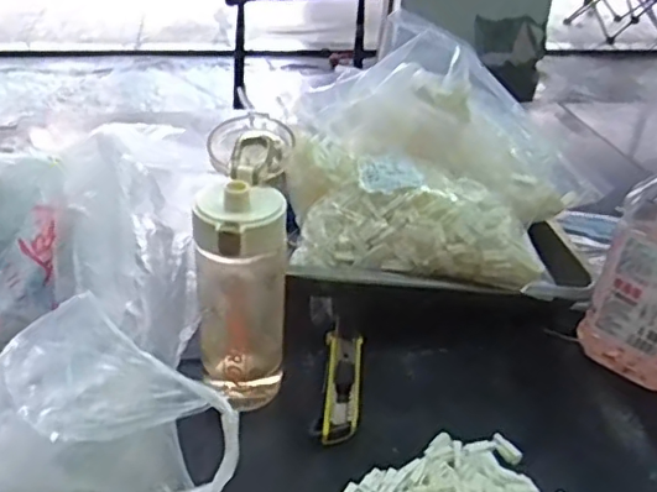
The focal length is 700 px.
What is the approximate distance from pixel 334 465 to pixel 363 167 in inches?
10.08

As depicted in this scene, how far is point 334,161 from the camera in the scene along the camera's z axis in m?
0.637

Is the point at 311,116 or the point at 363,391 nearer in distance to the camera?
the point at 363,391

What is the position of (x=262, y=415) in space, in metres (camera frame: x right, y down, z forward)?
(-0.055, 0.143, 0.581)

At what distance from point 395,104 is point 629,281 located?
25.4 cm

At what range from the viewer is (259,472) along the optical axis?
0.525 m

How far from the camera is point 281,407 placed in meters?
0.587

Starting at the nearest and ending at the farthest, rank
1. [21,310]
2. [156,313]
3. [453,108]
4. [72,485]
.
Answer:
[72,485], [156,313], [21,310], [453,108]

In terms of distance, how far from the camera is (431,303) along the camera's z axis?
0.679 meters

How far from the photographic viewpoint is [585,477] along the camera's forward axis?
0.536m

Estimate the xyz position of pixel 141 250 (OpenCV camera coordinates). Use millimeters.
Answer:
(-144, 3, 529)

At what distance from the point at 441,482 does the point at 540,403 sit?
15.5 cm

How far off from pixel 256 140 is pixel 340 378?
210 millimetres

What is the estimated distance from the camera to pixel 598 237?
844mm

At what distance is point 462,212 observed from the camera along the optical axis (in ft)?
2.004

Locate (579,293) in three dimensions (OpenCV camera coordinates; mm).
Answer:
(234, 44, 659)

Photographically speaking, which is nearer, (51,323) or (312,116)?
(51,323)

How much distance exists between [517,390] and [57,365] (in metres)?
0.409

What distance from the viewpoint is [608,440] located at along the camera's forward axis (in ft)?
1.885

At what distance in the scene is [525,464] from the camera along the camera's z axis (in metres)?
0.538

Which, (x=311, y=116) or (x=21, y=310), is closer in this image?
(x=21, y=310)

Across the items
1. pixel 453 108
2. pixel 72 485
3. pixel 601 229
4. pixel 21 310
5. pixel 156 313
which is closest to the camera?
pixel 72 485

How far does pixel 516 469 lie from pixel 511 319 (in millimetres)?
188
